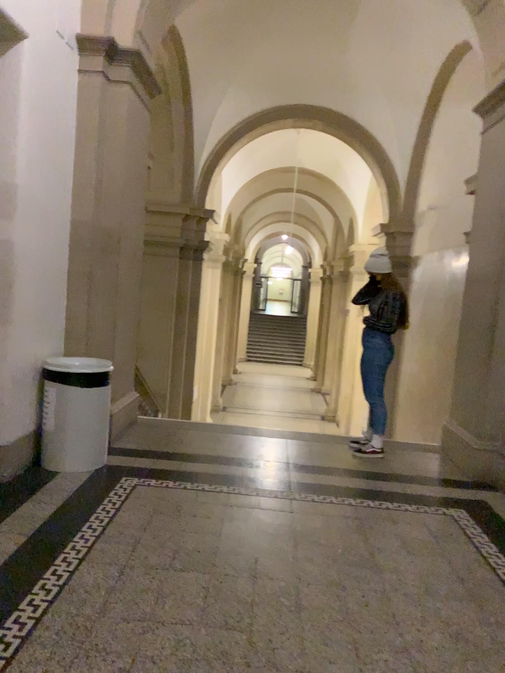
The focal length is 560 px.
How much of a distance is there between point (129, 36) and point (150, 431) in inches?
125

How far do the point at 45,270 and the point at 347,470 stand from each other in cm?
262

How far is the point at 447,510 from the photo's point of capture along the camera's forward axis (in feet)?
11.6

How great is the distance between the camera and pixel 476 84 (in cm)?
474

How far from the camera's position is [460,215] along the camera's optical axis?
4.86 metres

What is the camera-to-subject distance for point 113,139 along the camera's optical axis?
169 inches

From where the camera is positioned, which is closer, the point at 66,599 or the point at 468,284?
the point at 66,599

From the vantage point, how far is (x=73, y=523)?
2945mm

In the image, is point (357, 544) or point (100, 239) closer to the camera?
point (357, 544)

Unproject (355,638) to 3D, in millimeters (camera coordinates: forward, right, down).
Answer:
(2150, 400, 1198)

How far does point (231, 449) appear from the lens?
4.48 m

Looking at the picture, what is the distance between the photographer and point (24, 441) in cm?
373

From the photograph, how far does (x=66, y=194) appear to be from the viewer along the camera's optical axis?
4062mm

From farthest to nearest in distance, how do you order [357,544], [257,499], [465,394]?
[465,394] > [257,499] > [357,544]

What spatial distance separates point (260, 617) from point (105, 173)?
3317 millimetres

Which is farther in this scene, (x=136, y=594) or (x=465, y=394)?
(x=465, y=394)

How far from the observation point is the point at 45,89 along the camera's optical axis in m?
3.61

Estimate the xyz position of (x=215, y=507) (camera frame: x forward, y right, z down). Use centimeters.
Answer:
(329, -21, 106)

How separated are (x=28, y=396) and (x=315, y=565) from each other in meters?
2.20

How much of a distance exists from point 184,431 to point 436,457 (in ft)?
7.07

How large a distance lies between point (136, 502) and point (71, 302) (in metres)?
1.67

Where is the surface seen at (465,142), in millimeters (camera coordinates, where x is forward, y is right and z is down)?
(4871, 1874, -1640)

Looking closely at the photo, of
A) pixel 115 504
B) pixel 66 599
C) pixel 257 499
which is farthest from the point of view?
pixel 257 499
